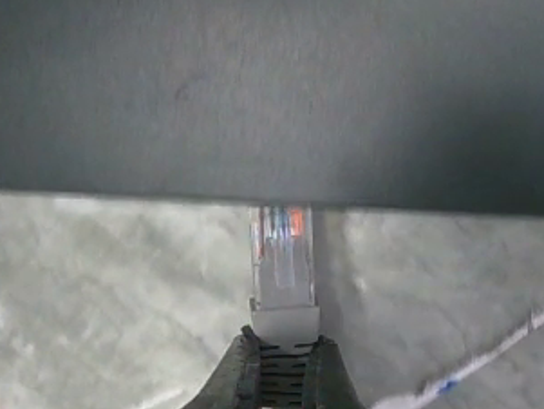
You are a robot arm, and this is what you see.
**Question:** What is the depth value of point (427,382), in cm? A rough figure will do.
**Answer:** 15 cm or so.

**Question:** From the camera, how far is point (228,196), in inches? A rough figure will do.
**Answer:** Somewhere near 5 in.

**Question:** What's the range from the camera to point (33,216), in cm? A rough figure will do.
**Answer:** 17 cm from the camera.

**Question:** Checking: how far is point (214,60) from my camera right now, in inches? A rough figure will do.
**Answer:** Looks like 5 in.

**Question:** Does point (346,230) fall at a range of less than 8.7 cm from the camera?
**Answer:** Nope

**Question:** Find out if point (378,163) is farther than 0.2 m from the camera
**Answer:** Nope

